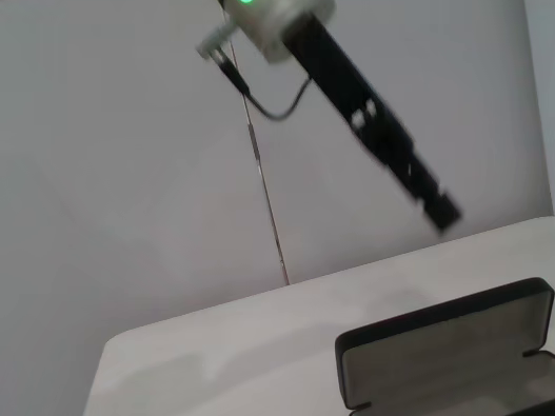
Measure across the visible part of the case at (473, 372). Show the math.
Actual size ≈ 17.4 cm
Opposite edges: (348, 409), (546, 351)
Size in pixels = √((546 - 348)² + (409 - 351)²) = 206 px
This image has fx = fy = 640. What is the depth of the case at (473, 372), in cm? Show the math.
Distance = focal length · actual size / size in pixels = 640 · 17.4 / 206 = 54.1 cm
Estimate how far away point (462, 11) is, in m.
0.843
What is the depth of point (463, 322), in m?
0.485
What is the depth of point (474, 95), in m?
0.872
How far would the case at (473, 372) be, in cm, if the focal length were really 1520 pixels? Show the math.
Distance = focal length · actual size / size in pixels = 1520 · 17.4 / 206 = 128.4 cm
